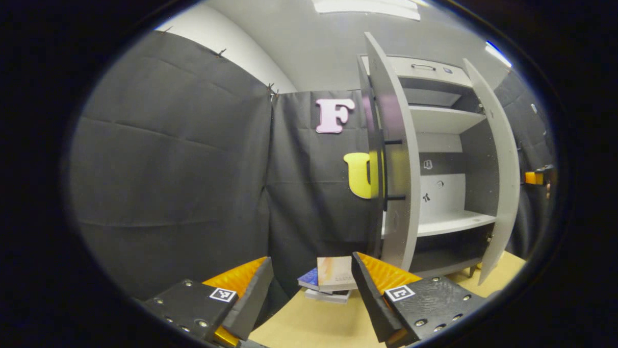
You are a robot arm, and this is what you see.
Could you estimate how far the spot at (226, 238) is from the camera? Use inches.
27.3
Quick one: depth of the spot at (288, 229)? Use inches.
36.9
Can you tell if the spot at (263, 245) is closer to the camera than the spot at (317, 297)?
No.
